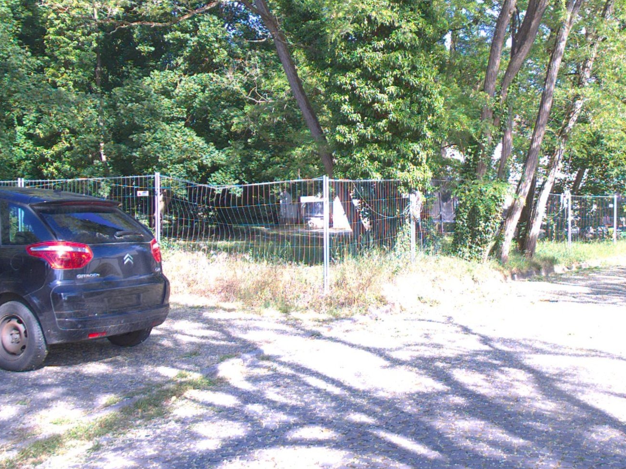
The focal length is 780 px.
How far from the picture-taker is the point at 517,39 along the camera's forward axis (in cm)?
1581

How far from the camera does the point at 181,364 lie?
8.09 m

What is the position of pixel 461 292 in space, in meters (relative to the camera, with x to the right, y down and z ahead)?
(2.91, 1.09, 15.18)

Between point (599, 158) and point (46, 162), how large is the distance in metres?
22.0

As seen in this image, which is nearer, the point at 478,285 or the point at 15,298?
the point at 15,298

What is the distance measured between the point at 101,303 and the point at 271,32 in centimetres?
1141

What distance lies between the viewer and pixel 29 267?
737cm

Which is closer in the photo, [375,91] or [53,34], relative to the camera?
[375,91]

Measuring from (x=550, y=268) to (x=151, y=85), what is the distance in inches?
779

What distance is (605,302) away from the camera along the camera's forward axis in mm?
13440

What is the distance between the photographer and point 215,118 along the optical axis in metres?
31.7

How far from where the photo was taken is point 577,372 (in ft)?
24.6

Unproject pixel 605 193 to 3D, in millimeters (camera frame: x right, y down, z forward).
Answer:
(10436, -1399, 27200)

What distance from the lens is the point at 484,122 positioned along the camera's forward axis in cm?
1607

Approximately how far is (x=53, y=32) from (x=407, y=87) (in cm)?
2005

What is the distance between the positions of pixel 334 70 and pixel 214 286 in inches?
190

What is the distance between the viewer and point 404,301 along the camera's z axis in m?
13.0

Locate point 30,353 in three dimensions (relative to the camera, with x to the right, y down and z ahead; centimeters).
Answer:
(-257, 103, 731)

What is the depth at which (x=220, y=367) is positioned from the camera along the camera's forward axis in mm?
7882

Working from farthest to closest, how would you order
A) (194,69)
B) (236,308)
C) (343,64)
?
(194,69), (343,64), (236,308)

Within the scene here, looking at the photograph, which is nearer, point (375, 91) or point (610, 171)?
point (375, 91)

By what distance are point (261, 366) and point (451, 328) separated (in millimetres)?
3190

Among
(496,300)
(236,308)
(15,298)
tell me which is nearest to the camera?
(15,298)
